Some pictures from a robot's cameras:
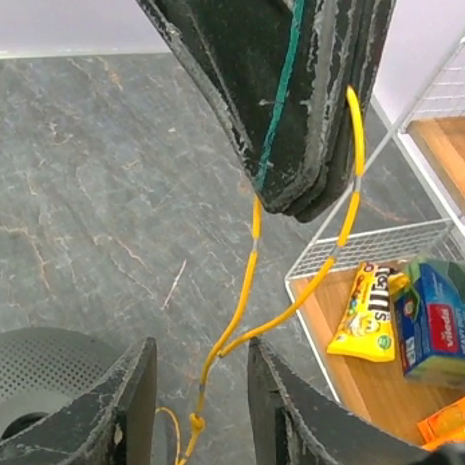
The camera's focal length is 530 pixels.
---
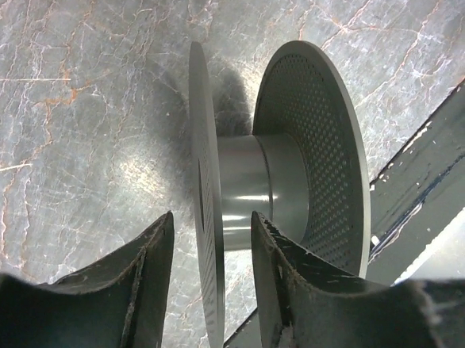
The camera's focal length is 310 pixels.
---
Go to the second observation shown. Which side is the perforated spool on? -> right
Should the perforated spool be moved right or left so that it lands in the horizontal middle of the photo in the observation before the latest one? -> right
